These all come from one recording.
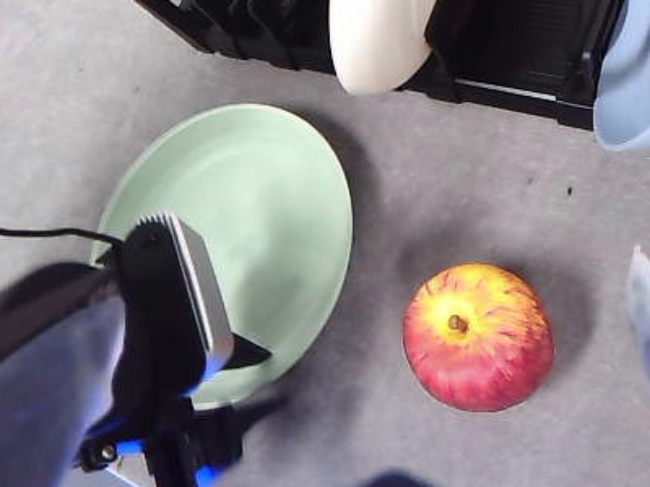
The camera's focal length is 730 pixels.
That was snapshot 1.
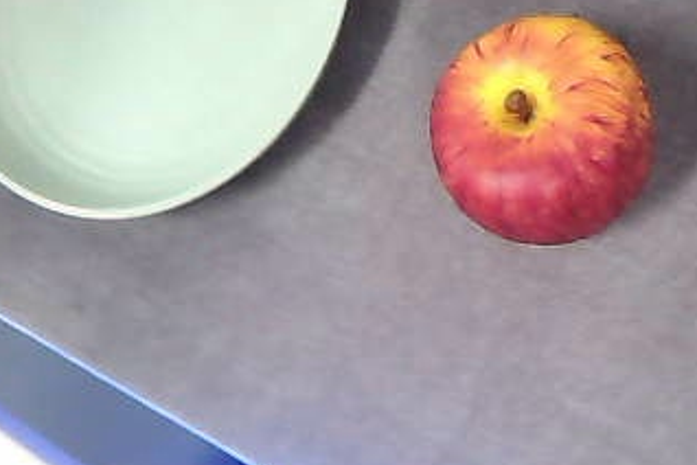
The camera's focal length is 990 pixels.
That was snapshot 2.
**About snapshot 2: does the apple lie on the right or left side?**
Right.

